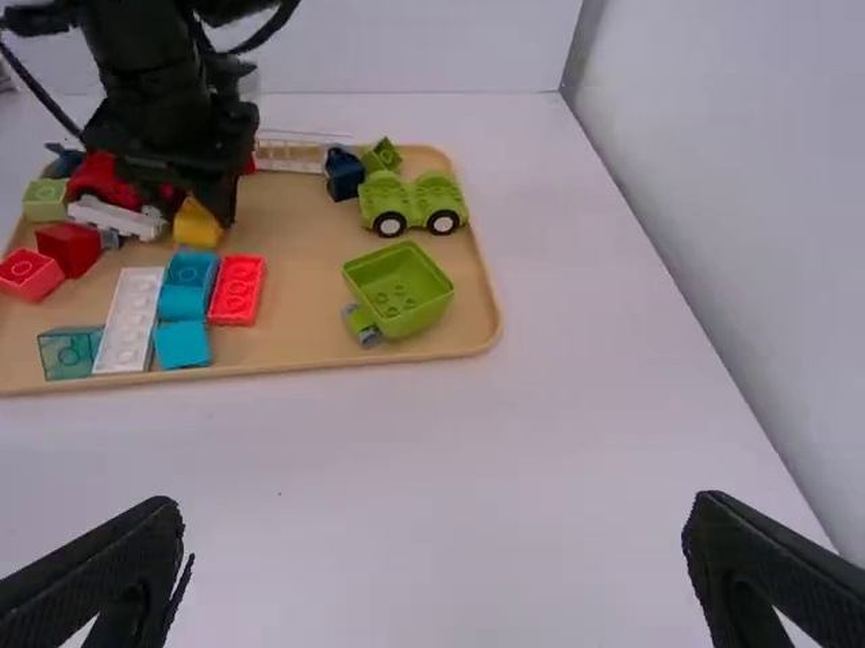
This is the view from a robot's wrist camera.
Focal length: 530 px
Seen by the camera, which item is not farther right, the white brick @ column 130, row 320 or the green car? the white brick
If a pointer moved straight across the picture from right to left, would it pass the green car before the white brick @ column 130, row 320? yes
With image rows numbered from the top starting at zero, is the row number of the white brick @ column 130, row 320 smaller than that of the green car? no
Would tapping the red brick @ column 237, row 289 from the right move it closer to the middle of the image? no
Discarding the one that sits lower in the picture, which of the white brick @ column 130, row 320 or the green car is kept? the green car
